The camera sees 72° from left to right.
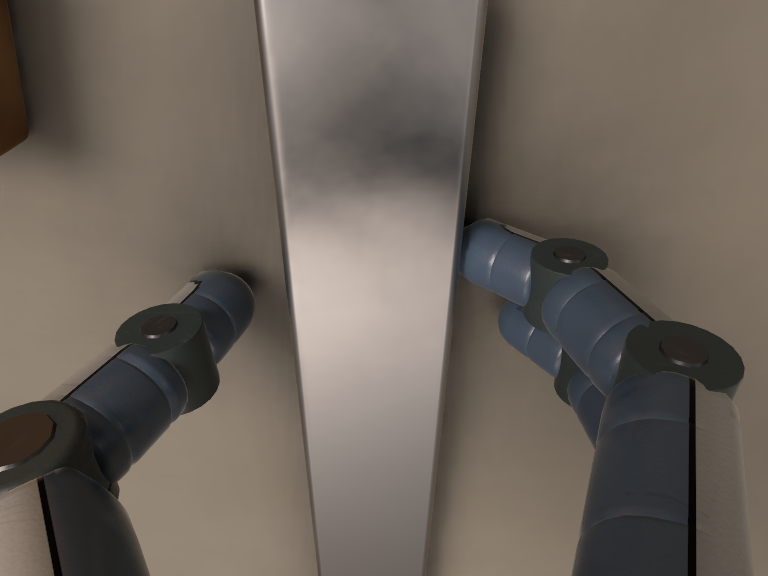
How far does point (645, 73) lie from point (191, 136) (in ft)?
0.286

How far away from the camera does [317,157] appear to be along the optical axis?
90mm

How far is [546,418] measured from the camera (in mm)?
152

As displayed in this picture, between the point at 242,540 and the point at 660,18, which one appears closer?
the point at 660,18

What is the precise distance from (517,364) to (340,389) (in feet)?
0.162

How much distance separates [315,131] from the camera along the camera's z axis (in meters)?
0.087

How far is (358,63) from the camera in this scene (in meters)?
0.082

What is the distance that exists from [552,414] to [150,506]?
0.127 metres

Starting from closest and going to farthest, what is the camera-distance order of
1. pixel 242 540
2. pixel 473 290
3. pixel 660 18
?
pixel 660 18 < pixel 473 290 < pixel 242 540

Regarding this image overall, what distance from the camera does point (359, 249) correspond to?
0.100 metres

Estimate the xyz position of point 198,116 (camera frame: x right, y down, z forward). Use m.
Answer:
(-0.035, -0.032, 0.100)

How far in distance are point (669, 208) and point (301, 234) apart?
80 mm

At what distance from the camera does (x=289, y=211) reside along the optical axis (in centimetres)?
9.5

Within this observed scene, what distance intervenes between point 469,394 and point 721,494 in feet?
0.301

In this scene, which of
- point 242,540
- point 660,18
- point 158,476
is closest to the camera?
point 660,18

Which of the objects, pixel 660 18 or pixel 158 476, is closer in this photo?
pixel 660 18

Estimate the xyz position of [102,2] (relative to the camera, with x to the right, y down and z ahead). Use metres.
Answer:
(-0.047, -0.048, 0.088)

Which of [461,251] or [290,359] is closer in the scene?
[461,251]

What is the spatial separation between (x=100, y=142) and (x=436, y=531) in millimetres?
156

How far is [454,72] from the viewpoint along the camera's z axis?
0.273 ft

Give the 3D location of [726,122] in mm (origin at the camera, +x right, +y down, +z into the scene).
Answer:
(69, -33, 105)

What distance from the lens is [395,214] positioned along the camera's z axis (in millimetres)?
97

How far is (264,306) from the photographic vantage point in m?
0.125
